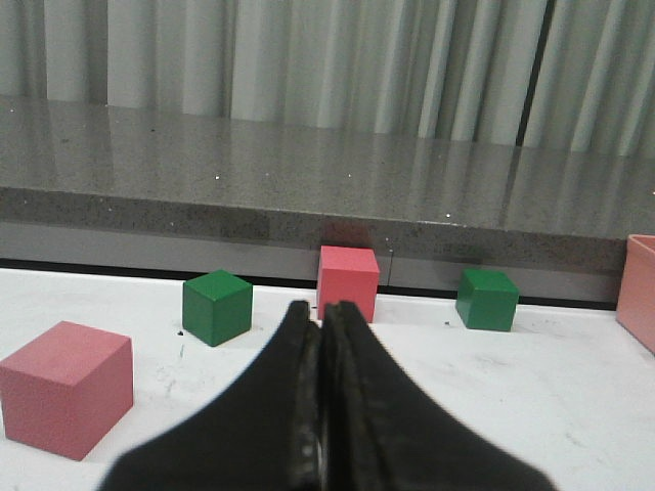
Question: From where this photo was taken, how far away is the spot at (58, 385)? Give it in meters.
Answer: 0.313 meters.

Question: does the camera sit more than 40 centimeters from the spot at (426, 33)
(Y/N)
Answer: Y.

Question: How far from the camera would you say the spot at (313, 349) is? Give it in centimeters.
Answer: 10.2 centimeters.

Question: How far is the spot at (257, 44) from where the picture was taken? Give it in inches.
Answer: 41.5 inches.

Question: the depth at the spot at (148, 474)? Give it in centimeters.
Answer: 5.4 centimeters.

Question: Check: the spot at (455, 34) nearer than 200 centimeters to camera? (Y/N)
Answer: Y.

